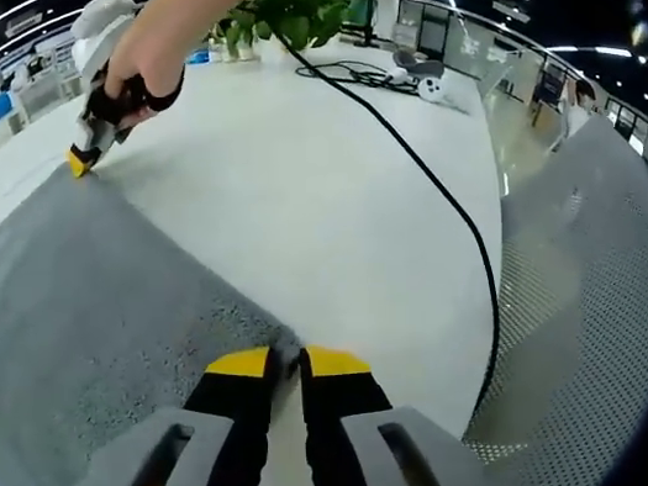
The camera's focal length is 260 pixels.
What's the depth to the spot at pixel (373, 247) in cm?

Looking through the camera, the spot at pixel (373, 247) is about 18.1 cm away.

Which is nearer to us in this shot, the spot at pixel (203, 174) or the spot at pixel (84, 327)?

In the comparison between the spot at pixel (203, 174) and the spot at pixel (84, 327), the closer to the camera is the spot at pixel (84, 327).

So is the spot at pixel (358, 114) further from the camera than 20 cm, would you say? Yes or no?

Yes.

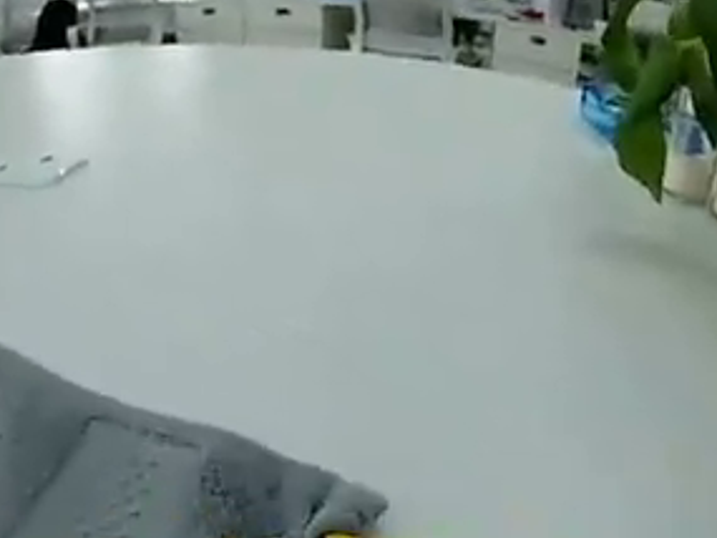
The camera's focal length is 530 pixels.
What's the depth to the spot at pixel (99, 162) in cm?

Looking through the camera, the spot at pixel (99, 162) is about 33.4 cm away.

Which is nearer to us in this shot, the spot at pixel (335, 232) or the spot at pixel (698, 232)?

In the comparison between the spot at pixel (335, 232) and the spot at pixel (698, 232), the closer to the camera is the spot at pixel (335, 232).

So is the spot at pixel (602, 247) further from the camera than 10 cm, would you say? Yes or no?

Yes.

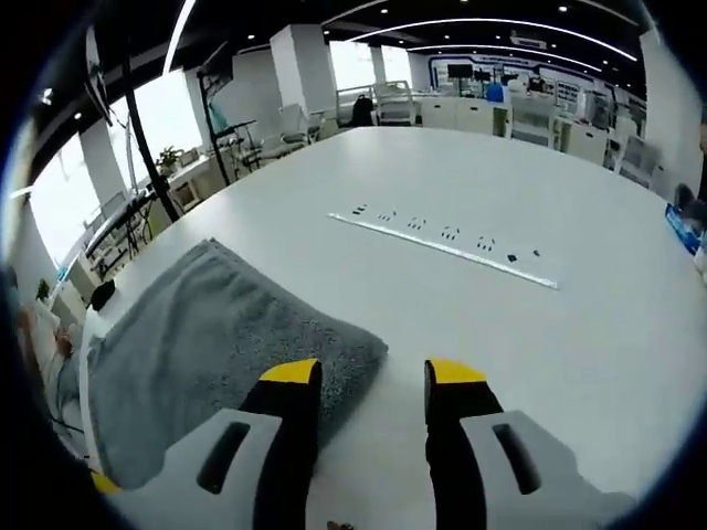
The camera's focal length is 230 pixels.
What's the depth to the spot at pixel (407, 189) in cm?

Looking through the camera, the spot at pixel (407, 189) is about 34.2 cm away.

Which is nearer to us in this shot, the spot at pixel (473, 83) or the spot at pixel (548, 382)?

In the comparison between the spot at pixel (473, 83) and the spot at pixel (548, 382), the closer to the camera is the spot at pixel (548, 382).

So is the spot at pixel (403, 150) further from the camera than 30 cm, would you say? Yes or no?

Yes.

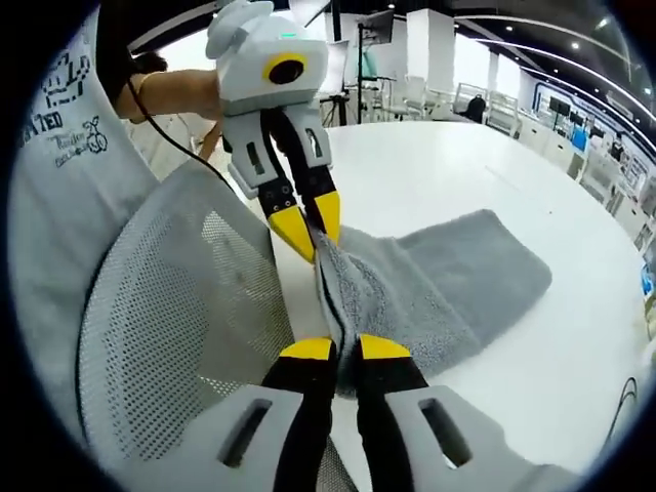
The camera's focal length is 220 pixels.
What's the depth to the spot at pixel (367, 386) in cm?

Looking through the camera, the spot at pixel (367, 386) is about 6.3 cm away.

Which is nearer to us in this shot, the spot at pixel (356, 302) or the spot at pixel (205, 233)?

In the comparison between the spot at pixel (356, 302) and the spot at pixel (205, 233), the closer to the camera is the spot at pixel (356, 302).

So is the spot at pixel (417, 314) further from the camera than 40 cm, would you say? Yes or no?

No.

